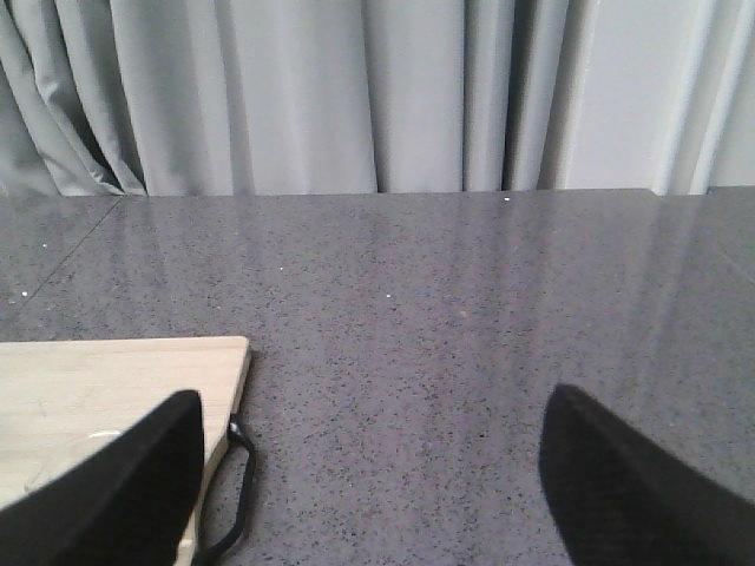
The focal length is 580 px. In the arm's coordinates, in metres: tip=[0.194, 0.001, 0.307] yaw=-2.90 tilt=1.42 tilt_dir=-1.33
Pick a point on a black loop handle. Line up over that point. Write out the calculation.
Black loop handle: at (235, 488)
Going straight down, the gripper lands: below the image
Offset right in the image ≈ -0.087 m
Offset up in the image ≈ 0.153 m
Image right, in the arm's axes = (cos(yaw), sin(yaw)) = (cos(-2.90), sin(-2.90)) = (-0.971, -0.239)
Image up, in the arm's axes = (-sin(yaw), cos(yaw)) = (0.239, -0.971)
Move = offset right · image right + offset up · image up = -0.087 · (-0.971, -0.239) + 0.153 · (0.239, -0.971) = (0.121, -0.128) m
Target = tip + move = (0.194, 0.001) + (0.121, -0.128) = (0.315, -0.127) m
Distance to move = √(0.121² + (-0.128)²) = 0.176 m
Already lined up (within 0.02 m)? 0.176 ≥ 0.02, so no
